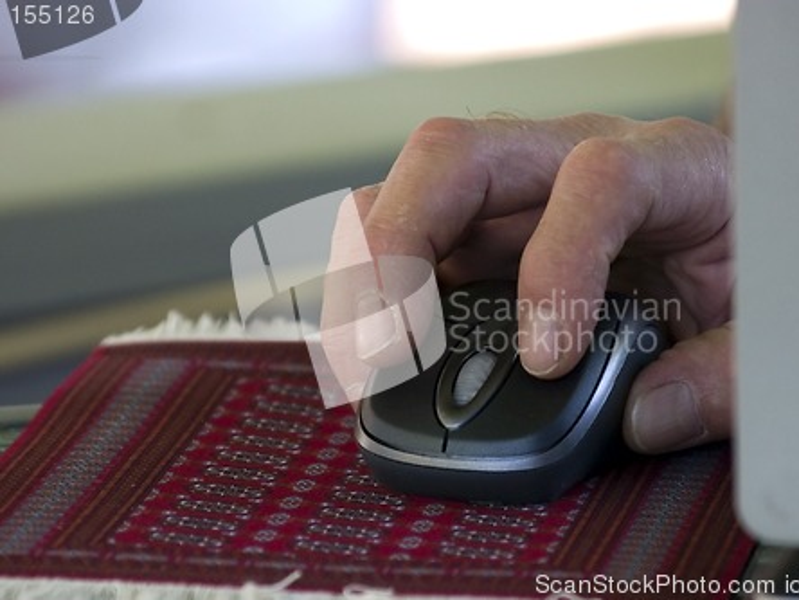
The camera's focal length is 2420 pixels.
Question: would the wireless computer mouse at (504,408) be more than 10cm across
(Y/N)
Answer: N.

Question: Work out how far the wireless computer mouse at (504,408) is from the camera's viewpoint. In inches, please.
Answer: About 21.7in.

